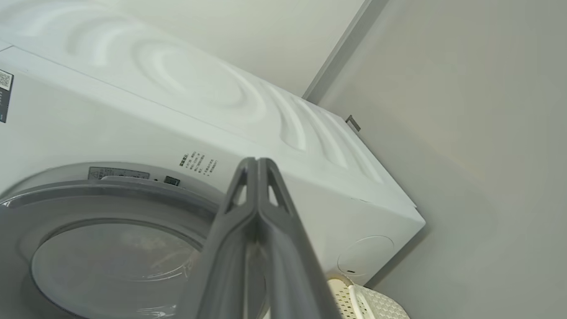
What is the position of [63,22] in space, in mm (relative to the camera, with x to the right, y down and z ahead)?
(-292, -181, 359)

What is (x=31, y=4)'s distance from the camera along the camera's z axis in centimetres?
35.2

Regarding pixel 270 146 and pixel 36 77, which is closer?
pixel 36 77

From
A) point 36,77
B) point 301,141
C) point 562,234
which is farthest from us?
point 301,141

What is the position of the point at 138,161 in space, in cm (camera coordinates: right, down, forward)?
(-16.5, 0.2, 33.2)

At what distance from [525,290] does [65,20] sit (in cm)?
66.2

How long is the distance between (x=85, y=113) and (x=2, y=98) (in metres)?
0.08

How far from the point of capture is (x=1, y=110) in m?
0.27

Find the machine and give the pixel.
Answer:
(159, 77)

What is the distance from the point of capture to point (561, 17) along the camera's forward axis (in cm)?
38.7

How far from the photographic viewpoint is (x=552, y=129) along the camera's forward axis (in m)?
0.39

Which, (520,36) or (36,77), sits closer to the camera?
(36,77)

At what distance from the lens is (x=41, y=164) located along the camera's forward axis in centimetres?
31.0

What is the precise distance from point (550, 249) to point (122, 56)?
55.9 centimetres

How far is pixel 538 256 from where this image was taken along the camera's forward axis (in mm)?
378

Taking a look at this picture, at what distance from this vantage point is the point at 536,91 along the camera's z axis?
0.41m

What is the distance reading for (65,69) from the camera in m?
0.29

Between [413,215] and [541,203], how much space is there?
0.544 ft
